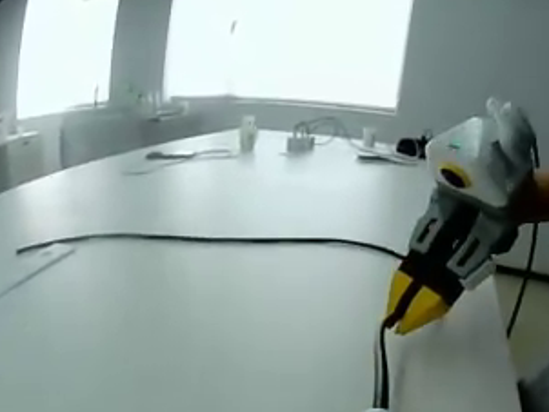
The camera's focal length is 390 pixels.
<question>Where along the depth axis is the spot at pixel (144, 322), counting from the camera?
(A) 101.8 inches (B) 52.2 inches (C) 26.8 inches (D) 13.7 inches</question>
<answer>D</answer>
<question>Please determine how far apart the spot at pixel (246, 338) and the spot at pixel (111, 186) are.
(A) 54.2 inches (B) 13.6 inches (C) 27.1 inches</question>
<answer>C</answer>
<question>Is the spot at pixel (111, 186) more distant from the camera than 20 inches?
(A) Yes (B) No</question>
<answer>A</answer>
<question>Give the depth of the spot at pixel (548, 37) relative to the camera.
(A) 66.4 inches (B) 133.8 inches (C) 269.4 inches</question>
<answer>A</answer>
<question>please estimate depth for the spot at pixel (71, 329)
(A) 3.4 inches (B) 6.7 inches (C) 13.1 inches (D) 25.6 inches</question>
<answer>C</answer>
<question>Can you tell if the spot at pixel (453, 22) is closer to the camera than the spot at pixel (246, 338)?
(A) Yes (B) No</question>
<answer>B</answer>
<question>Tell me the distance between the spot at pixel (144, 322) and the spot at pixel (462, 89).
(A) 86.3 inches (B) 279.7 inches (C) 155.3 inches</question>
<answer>A</answer>
